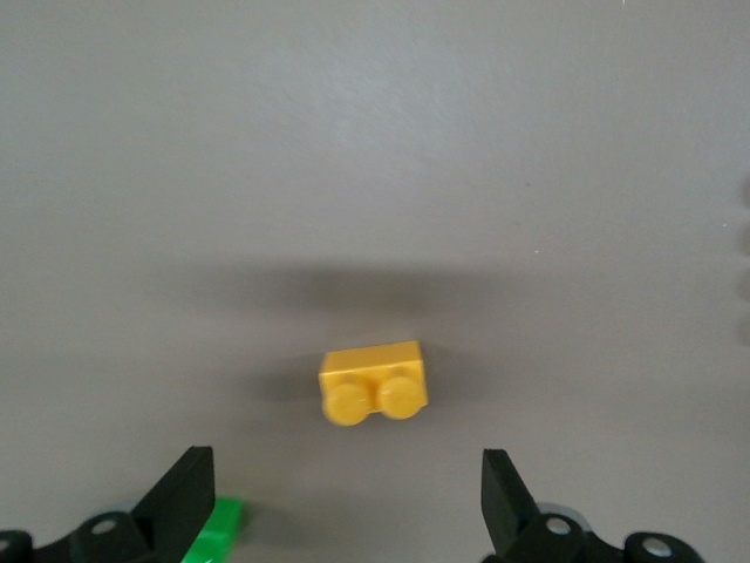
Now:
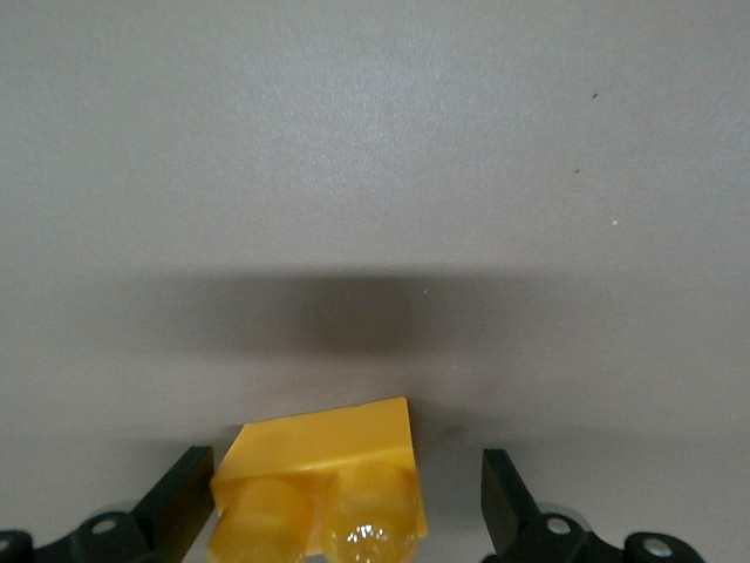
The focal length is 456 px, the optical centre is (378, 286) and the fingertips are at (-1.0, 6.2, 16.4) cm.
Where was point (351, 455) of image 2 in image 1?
[389, 364]
